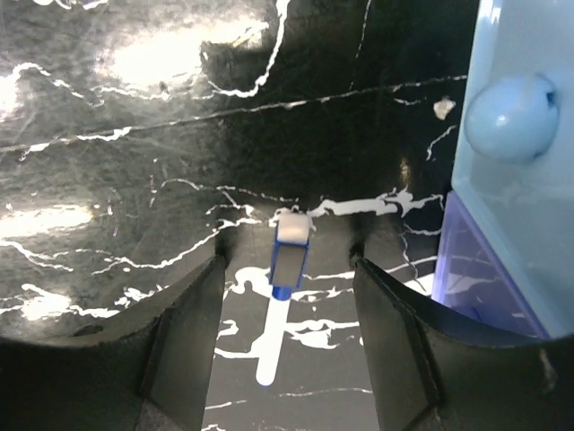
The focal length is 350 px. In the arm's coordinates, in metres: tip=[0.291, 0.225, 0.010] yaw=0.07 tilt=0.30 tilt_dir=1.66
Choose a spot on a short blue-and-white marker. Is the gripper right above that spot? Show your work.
Short blue-and-white marker: pixel (289, 256)
Going straight down, the gripper lands at: (286, 265)
Error right in the image ≈ 0.002 m
Error up in the image ≈ 0.012 m
Image right, in the arm's axes = (cos(yaw), sin(yaw)) = (cos(0.07), sin(0.07)) = (0.998, 0.070)
Image up, in the arm's axes = (-sin(yaw), cos(yaw)) = (-0.070, 0.998)
Move = error right × image right + error up × image up = 0.002 × (0.998, 0.070) + 0.012 × (-0.070, 0.998) = (0.001, 0.012) m
Goal = tip + move = (0.291, 0.225) + (0.001, 0.012) = (0.292, 0.237) m
Distance to move = √(0.001² + 0.012²) = 0.012 m
Lined up (within 0.02 m)? 0.012 < 0.02, so yes
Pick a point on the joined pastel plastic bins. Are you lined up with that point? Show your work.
Joined pastel plastic bins: pixel (516, 224)
Going straight down, the gripper lands at: (286, 265)
Error right in the image ≈ 0.059 m
Error up in the image ≈ 0.049 m
Image right, in the arm's axes = (cos(yaw), sin(yaw)) = (cos(0.07), sin(0.07)) = (0.998, 0.070)
Image up, in the arm's axes = (-sin(yaw), cos(yaw)) = (-0.070, 0.998)
Move = error right × image right + error up × image up = 0.059 × (0.998, 0.070) + 0.049 × (-0.070, 0.998) = (0.055, 0.053) m
Goal = tip + move = (0.291, 0.225) + (0.055, 0.053) = (0.346, 0.278) m
Distance to move = √(0.055² + 0.053²) = 0.076 m
Lined up (within 0.02 m)? 0.076 ≥ 0.02, so no
